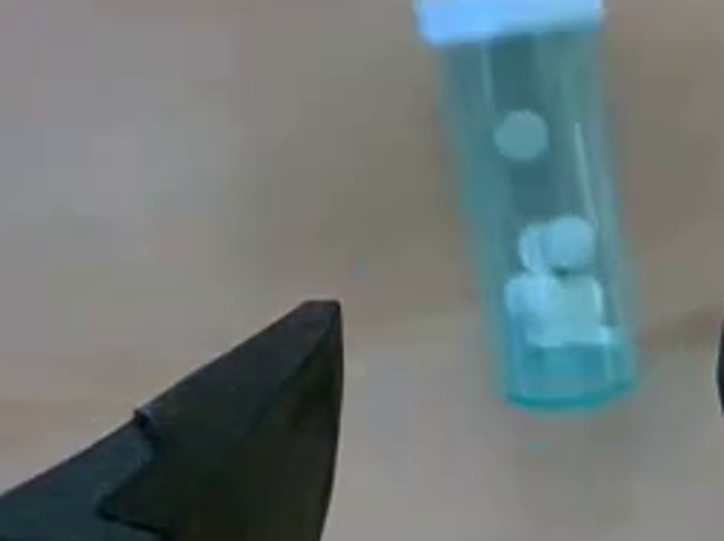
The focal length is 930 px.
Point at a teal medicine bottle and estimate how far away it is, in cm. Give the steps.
Position in the image: (536, 210)
Edges: (462, 202), (612, 185)
Size in pixels = √((612 - 462)² + (202 - 185)²) = 151 px
Actual size ≈ 2.5 cm
Depth = focal length × actual size / size in pixels = 930 × 2.5 / 151 = 15.4 cm
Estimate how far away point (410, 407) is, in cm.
16.5
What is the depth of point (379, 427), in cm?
16.6
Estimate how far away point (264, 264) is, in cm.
16.2
